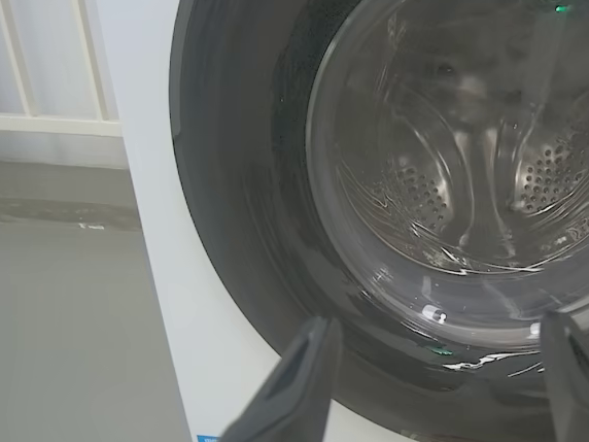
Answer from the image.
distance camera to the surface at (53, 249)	48 inches
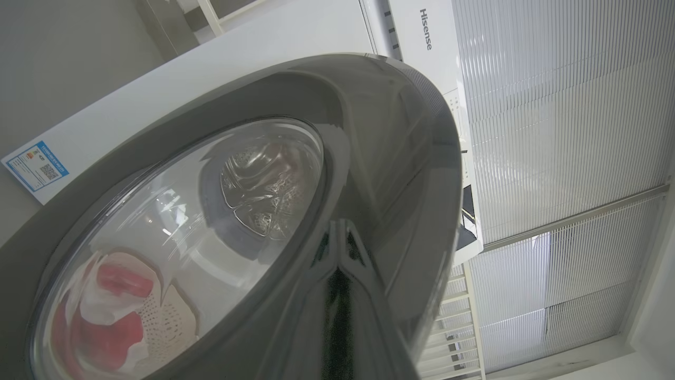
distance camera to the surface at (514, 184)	61 inches
